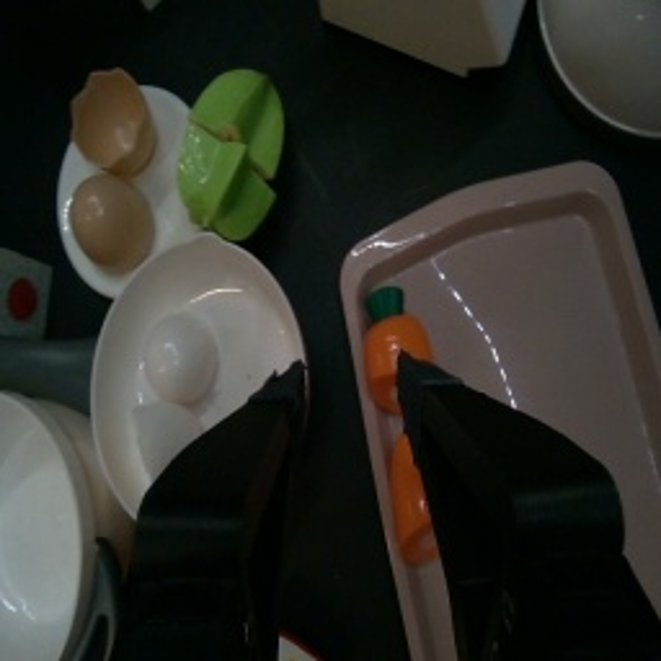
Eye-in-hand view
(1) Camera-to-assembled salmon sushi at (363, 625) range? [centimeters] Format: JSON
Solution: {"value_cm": null}
